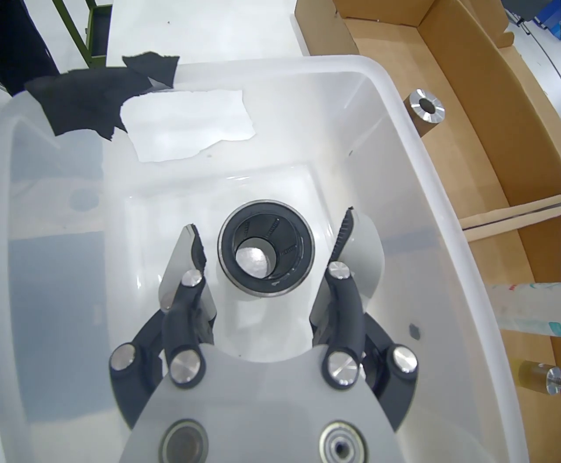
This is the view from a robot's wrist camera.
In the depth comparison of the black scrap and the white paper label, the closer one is the black scrap.
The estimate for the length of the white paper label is 69 mm.
